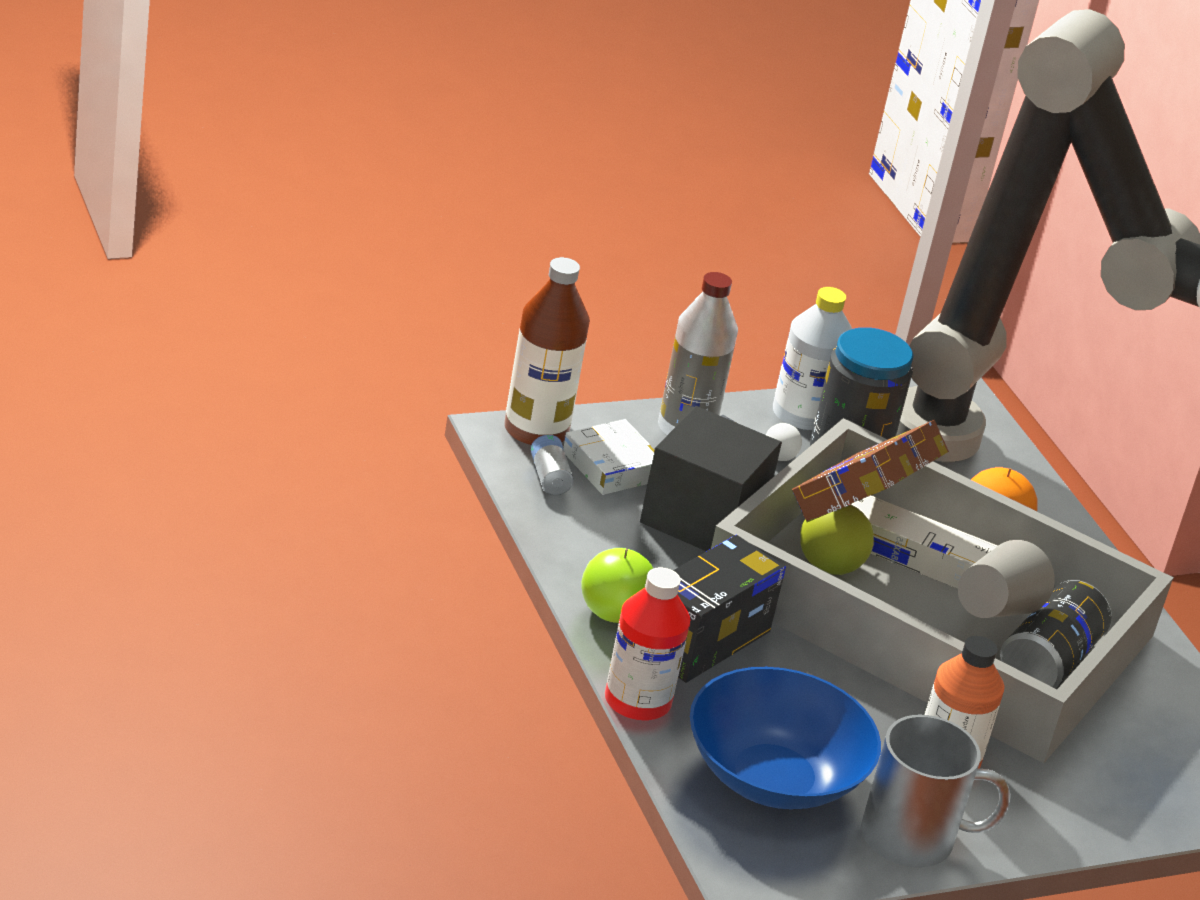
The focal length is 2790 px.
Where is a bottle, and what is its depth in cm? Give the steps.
Position in the image: (648, 649)
Opposite edges: (616, 636), (683, 650)
Span in pixels = √((683 − 616)² + (650 − 636)²) = 68 px
True span ≈ 6.2 cm
Depth = focal length × true span ÷ span in pixels = 2790 × 6.2 ÷ 68 = 254.4 cm
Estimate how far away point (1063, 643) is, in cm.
266.1
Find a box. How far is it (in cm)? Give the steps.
Position in the image: (610, 456)
Opposite edges: (575, 465), (652, 448)
Span in pixels = √((652 − 575)² + (465 − 448)²) = 79 px
True span ≈ 8.3 cm
Depth = focal length × true span ÷ span in pixels = 2790 × 8.3 ÷ 79 = 293.1 cm
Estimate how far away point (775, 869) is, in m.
2.433
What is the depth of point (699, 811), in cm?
247.9
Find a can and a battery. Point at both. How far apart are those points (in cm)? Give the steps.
Can: at (1058, 633), depth ≈ 266.5 cm
Battery: at (552, 465), depth ≈ 282.4 cm
Difference across the image ≈ 51.3 cm
Depth difference = 282.4 − 266.5 = 15.9 cm
Total distance = √(difference across the image² + depth difference²) = √(51.3² + 15.9²) = 53.7 cm
